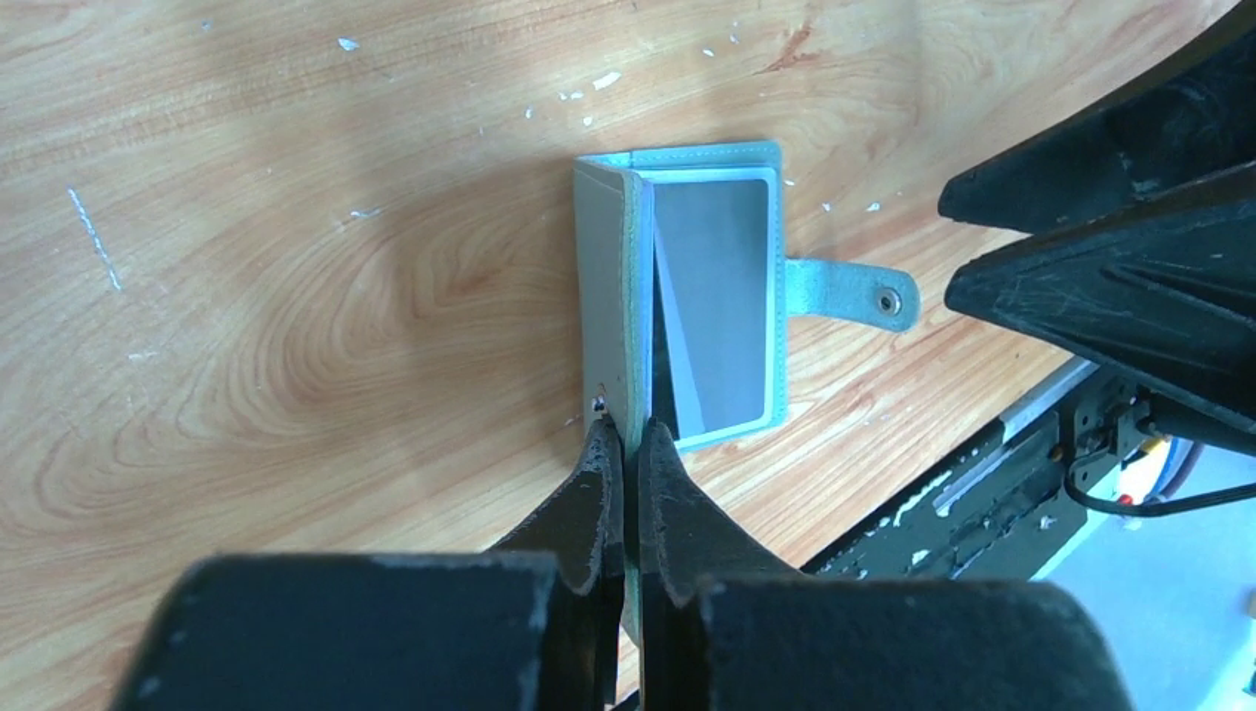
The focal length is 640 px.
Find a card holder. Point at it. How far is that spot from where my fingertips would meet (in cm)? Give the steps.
Where the fingertips would meet: at (633, 437), depth ~ 14.9 cm
Card holder: at (695, 288), depth ~ 21.1 cm
Forward = object depth - fingertip depth = 21.1 - 14.9 = 6.2 cm
Right of the fingertips ~ 2.0 cm
Down from the fingertips ~ -4.2 cm
Distance = sqrt(forward**2 + right**2 + down**2) = sqrt(6.2**2 + 2.0**2 + (-4.2)**2) = 7.8 cm
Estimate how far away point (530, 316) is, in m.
0.19
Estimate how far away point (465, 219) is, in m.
0.18
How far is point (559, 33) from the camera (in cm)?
17.7
